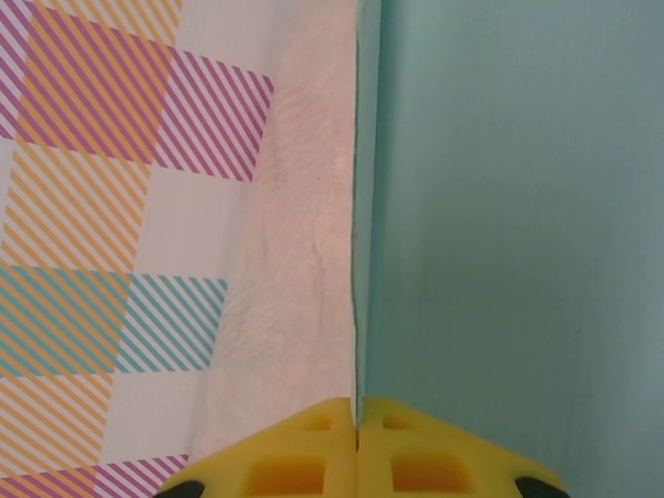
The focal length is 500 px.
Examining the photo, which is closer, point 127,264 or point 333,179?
point 333,179

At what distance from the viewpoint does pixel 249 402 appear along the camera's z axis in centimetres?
37.7

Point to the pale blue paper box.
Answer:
(564,186)

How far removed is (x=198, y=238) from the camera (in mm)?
416

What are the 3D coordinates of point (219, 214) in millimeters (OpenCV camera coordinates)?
(-93, -29, 418)

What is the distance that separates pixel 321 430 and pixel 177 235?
1.147 ft

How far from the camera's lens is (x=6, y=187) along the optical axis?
0.340m

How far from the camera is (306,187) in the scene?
337 mm

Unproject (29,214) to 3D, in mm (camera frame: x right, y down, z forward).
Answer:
(-209, -24, 352)

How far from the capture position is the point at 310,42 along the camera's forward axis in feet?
1.151

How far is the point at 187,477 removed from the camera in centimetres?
6.8

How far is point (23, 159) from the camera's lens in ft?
1.114

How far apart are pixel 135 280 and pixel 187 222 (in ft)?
0.198

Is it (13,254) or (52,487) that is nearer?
(13,254)

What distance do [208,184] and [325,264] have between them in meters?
0.150

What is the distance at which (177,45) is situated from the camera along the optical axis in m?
0.362

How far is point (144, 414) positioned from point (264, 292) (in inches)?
6.82

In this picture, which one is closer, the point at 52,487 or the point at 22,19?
the point at 22,19
